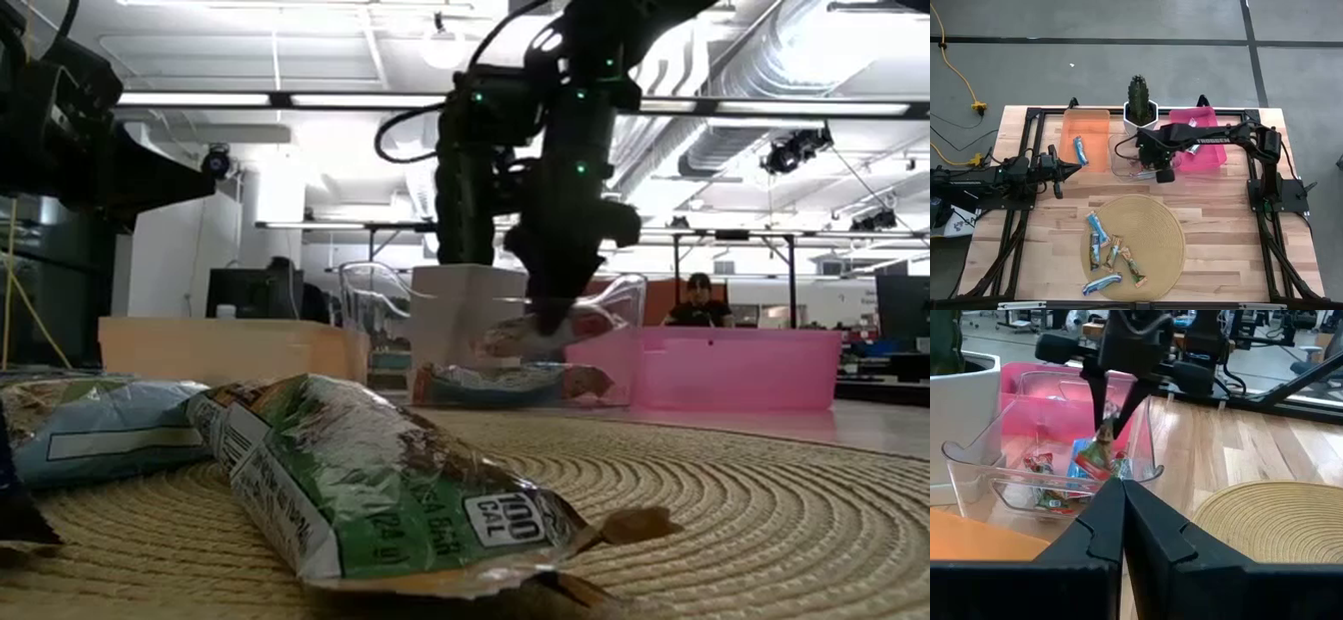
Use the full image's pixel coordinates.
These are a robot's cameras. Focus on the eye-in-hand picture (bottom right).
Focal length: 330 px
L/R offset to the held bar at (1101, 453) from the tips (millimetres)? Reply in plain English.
Compared with the fingertips, the held bar at (1101, 453) sits off to the side by 6 millimetres left.
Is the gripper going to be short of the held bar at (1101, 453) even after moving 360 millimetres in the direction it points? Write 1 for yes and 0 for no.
0
